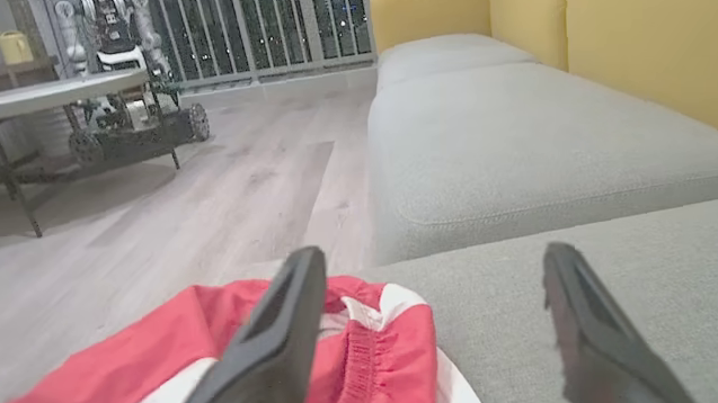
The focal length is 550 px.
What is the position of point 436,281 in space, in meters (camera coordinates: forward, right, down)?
(0.477, 0.069, 0.071)

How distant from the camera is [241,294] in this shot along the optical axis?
17.02 inches

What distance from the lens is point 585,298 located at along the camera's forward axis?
0.084 m

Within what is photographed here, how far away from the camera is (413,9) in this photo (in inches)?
116.59

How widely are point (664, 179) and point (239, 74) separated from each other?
12.997 feet

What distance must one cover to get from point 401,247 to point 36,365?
0.974 m

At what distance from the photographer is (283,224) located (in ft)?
5.821

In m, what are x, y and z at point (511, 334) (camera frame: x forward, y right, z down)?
(0.373, 0.106, 0.094)

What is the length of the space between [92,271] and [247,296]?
1459 millimetres

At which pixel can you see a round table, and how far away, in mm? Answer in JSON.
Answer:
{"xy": [37, 100], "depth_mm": 2061}

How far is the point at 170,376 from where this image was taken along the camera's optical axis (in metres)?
0.322

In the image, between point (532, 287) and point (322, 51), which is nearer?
point (532, 287)

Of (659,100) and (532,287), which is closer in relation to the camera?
(532,287)

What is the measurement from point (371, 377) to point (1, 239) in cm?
226.3

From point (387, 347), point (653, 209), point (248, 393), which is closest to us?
point (248, 393)

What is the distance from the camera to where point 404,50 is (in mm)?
2631

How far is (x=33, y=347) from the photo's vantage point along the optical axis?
1358 mm

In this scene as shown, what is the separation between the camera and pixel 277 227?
176.6 centimetres
